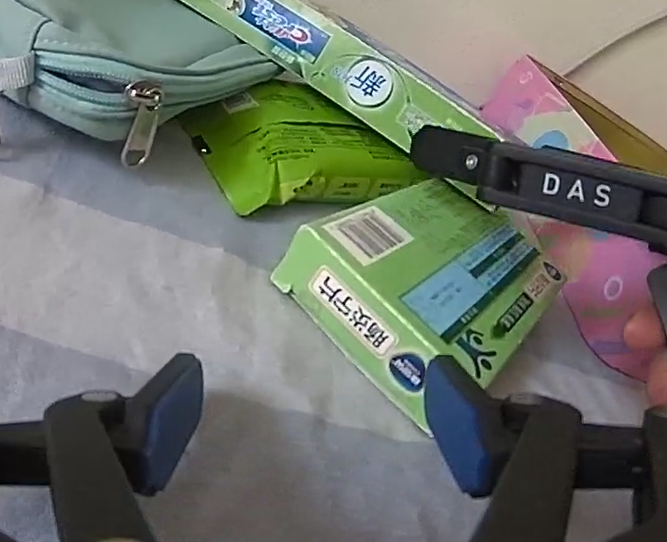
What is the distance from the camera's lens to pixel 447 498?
19.4 cm

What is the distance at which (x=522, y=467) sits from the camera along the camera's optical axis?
0.082m

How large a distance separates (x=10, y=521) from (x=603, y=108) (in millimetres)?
570

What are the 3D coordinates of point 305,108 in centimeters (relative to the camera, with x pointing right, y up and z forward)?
(-1.2, 7.3, 29.0)

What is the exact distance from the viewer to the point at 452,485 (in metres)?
0.199

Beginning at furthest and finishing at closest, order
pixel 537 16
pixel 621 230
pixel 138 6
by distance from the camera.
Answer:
pixel 537 16 > pixel 138 6 > pixel 621 230

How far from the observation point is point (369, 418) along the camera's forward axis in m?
0.202

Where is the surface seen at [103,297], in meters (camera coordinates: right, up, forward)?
(-0.066, -0.008, 0.180)

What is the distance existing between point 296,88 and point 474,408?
228mm

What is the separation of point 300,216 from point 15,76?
125 millimetres

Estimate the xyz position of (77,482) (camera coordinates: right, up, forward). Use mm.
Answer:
(-32, -27, 76)

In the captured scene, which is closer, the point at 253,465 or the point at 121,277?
the point at 253,465

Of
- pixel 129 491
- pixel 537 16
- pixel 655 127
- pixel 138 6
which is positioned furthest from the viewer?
pixel 655 127

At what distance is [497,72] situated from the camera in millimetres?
536

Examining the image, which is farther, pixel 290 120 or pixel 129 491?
pixel 290 120

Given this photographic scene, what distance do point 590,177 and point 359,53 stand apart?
130mm

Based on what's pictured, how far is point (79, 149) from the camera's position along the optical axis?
0.721 ft

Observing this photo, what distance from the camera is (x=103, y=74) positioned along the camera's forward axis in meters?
0.194

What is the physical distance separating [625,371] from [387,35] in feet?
1.054

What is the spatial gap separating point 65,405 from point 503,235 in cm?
22.6

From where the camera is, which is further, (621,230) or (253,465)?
(621,230)

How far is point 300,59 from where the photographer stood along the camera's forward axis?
0.289 m

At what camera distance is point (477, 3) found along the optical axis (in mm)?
490
